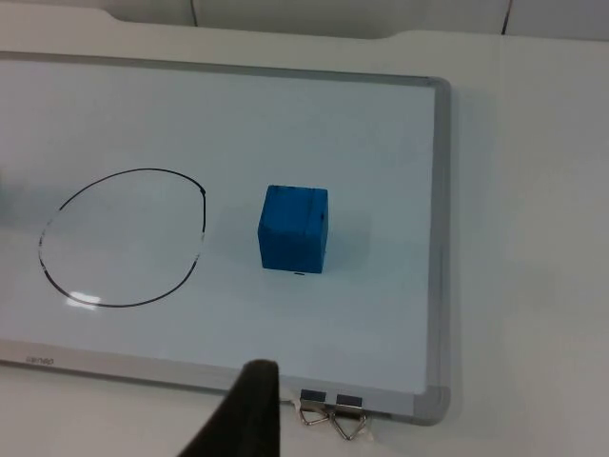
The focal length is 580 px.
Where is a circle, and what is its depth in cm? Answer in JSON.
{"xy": [124, 237], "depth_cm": 50.5}
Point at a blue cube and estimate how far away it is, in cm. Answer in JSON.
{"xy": [295, 228], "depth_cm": 43.5}
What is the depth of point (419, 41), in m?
0.700
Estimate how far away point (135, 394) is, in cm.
41.4
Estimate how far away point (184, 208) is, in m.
0.526
